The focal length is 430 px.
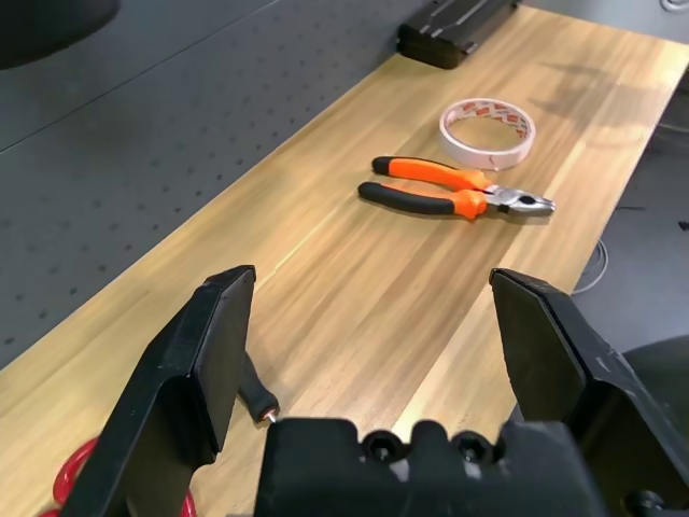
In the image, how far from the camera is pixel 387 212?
14.07 inches

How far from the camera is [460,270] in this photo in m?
0.317

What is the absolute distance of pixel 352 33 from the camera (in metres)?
0.432

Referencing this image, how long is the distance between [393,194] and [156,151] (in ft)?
0.605

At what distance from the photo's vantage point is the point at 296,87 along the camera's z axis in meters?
0.400

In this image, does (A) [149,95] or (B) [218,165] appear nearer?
(A) [149,95]

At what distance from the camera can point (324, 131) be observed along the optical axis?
0.428 meters

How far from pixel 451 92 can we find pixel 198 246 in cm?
31.4

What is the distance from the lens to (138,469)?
0.067 m

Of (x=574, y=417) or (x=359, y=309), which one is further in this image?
(x=359, y=309)

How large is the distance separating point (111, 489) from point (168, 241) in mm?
315

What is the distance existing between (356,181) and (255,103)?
0.110m

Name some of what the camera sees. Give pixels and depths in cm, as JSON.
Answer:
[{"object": "white tape roll", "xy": [487, 127], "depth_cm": 42.1}, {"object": "pliers", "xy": [469, 204], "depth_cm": 33.6}]

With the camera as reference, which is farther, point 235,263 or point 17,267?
point 235,263

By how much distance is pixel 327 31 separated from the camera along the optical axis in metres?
0.400

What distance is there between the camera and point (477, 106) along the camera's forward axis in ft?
1.401

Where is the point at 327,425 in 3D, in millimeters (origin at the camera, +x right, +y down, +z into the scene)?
(-2, 24, 61)

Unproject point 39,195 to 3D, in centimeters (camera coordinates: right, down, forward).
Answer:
(-18.4, -3.8, 25.8)
